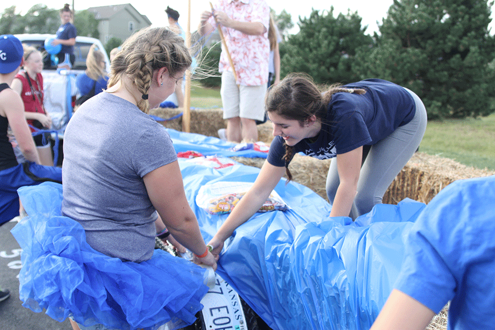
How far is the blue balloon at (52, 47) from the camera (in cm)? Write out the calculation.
Opposite edges: (44, 45), (61, 45)
Real span ≈ 29.1 cm
Span in the image = 61 − 44 = 17 px
Focal length ≈ 370 px
Distance = focal length × real span / span in the image = 370 × 29.1 / 17 = 633.4 cm
